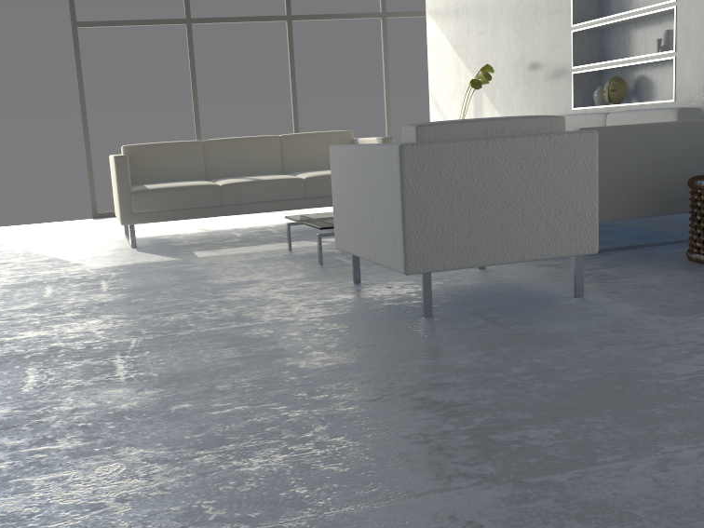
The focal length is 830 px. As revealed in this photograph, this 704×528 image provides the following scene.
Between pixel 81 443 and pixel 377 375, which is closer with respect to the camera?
pixel 81 443

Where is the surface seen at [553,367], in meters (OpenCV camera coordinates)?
(0.53, 0.27, 2.21)

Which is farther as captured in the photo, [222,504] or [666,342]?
[666,342]

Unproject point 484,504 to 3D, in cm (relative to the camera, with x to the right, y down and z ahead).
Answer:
(23, 41, 143)

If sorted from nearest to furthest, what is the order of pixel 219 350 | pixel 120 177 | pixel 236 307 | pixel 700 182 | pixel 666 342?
pixel 666 342 → pixel 219 350 → pixel 236 307 → pixel 700 182 → pixel 120 177

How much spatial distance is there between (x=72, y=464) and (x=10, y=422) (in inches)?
14.9

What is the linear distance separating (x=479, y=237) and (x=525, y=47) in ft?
10.9

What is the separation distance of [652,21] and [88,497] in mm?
4410

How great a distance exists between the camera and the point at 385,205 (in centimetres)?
290

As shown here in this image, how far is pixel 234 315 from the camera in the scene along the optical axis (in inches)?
120

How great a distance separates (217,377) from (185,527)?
0.89 metres

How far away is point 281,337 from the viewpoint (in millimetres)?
2679

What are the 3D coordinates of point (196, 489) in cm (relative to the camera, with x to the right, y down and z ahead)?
(-29, 43, 154)

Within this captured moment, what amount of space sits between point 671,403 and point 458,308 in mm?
1141

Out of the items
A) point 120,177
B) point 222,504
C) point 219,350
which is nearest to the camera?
point 222,504

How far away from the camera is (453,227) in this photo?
2.83 meters

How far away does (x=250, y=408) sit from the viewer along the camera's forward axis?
6.53 feet

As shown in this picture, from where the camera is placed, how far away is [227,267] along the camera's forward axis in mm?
4206

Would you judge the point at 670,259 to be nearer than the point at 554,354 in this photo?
No

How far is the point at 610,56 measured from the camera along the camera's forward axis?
526 centimetres

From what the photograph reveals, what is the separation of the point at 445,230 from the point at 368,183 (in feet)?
1.28

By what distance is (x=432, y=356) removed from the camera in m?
2.37

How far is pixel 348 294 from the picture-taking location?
3330 mm
